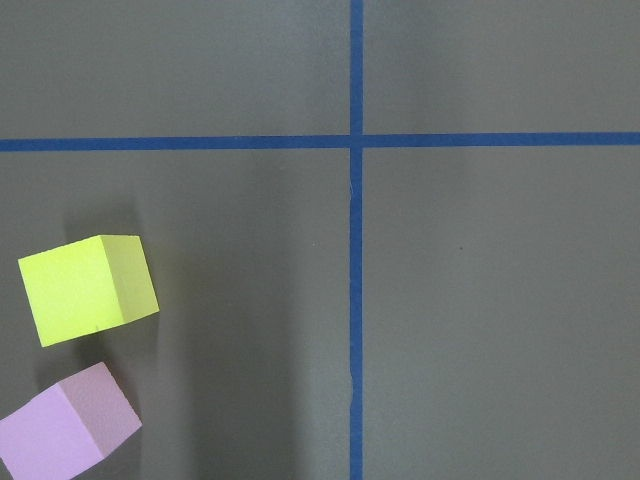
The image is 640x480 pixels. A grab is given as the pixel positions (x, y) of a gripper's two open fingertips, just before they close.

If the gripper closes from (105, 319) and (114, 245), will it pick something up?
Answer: No

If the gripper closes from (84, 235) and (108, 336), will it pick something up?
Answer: Yes

